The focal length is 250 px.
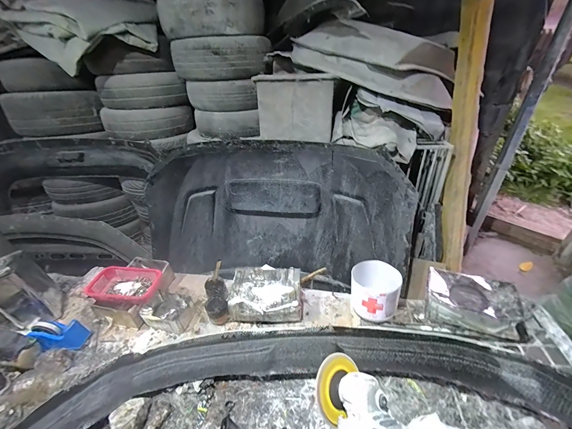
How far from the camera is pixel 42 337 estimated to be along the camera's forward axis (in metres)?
0.868

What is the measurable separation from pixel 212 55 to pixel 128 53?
68.3 centimetres

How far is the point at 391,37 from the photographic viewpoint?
130.6 cm

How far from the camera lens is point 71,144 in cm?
215.8

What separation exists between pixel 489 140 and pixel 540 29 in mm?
737

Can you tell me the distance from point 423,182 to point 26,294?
2.010 meters

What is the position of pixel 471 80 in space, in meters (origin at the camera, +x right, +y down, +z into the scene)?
(1.073, -0.771, 1.470)

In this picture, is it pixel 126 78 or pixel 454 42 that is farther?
pixel 126 78

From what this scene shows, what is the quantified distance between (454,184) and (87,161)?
2749mm

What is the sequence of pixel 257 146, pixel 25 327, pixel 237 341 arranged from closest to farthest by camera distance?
pixel 237 341 < pixel 25 327 < pixel 257 146

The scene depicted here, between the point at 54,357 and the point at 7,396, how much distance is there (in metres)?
0.134

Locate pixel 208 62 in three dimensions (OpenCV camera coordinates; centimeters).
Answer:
(-42.9, -84.3, 141.6)

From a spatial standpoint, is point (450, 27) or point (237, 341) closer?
point (237, 341)

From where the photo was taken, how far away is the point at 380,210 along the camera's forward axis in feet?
4.965

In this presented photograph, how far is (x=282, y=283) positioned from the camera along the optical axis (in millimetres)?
903

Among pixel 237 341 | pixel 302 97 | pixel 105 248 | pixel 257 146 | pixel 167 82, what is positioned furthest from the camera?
pixel 105 248

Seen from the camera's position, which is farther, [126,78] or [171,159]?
[126,78]

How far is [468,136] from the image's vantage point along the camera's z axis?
4.829 feet

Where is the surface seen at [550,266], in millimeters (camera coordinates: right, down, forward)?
(1995, 396, 1921)

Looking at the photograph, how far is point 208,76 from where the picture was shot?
1.468 m

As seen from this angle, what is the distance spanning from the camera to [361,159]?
139.1 cm

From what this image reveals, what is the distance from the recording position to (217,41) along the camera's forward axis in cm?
137.0

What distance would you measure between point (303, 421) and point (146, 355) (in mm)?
530
